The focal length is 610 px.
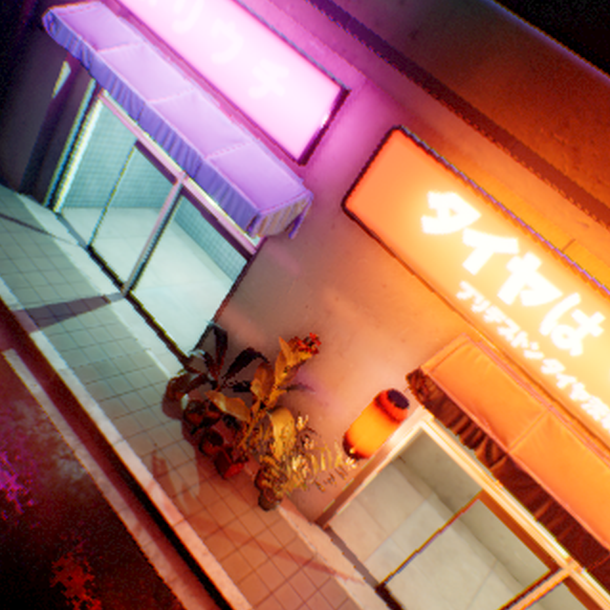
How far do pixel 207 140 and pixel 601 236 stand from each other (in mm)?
5165

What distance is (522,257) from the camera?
6.69 metres

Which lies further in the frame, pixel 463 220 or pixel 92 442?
pixel 92 442

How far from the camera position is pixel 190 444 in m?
8.86

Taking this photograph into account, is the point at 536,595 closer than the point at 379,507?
Yes

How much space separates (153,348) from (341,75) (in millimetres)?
5167

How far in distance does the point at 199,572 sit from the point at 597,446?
16.1ft

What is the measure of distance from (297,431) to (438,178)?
13.4 ft

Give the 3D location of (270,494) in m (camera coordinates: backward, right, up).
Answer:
(-8.61, -0.49, -2.69)

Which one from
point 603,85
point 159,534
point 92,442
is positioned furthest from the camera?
point 92,442

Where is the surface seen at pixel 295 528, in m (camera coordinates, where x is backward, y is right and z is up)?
(-8.70, -0.14, -3.21)

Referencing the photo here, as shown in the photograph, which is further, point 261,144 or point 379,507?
point 379,507

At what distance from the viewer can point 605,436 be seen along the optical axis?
21.2 feet

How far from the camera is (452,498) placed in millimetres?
11007

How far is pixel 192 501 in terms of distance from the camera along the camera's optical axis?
8084mm

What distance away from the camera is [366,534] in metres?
9.39

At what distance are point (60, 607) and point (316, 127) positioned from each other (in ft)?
20.6

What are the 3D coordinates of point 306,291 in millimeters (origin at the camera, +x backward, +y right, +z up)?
(-8482, 20, 173)

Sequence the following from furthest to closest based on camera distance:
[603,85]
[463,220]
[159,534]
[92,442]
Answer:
1. [92,442]
2. [159,534]
3. [463,220]
4. [603,85]

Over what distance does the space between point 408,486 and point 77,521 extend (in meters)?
5.91

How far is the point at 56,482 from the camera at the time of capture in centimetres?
746

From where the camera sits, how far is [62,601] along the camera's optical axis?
253 inches

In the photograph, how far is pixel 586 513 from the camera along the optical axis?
6.23 metres
